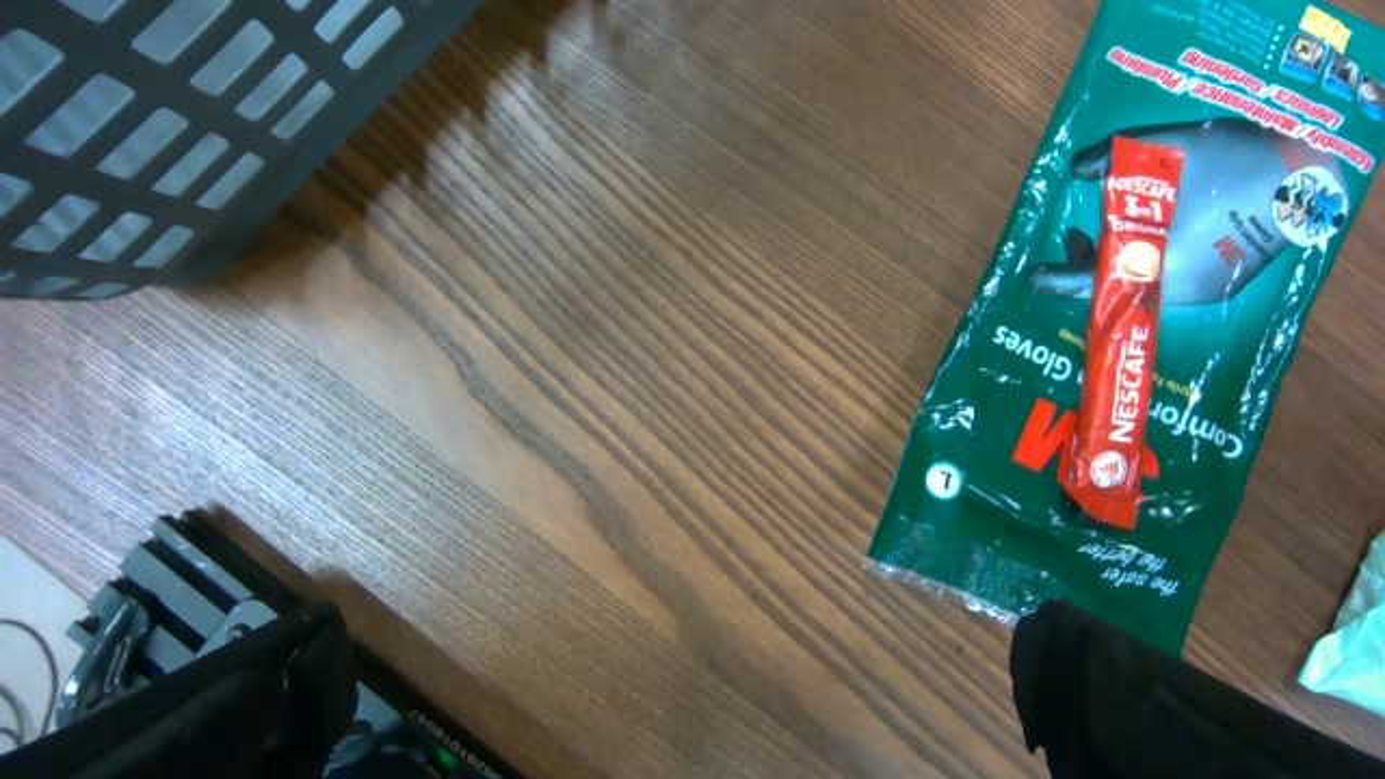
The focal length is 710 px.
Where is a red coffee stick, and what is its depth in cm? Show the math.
Location: (1098, 477)
Opposite edges: (1098, 520), (1156, 146)
Apparent size = sqrt((1156 - 1098)**2 + (520 - 146)**2) = 378 px
True size ~ 15.5 cm
Depth = focal length * true size / apparent size = 710 * 15.5 / 378 = 29.1 cm
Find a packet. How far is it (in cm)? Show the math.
Location: (1238, 83)
Opposite edges: (998, 244), (1289, 363)
Apparent size = sqrt((1289 - 998)**2 + (363 - 244)**2) = 314 px
True size ~ 12.8 cm
Depth = focal length * true size / apparent size = 710 * 12.8 / 314 = 28.9 cm
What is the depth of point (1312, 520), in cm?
29.8
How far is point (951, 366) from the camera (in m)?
0.291
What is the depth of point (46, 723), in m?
0.290
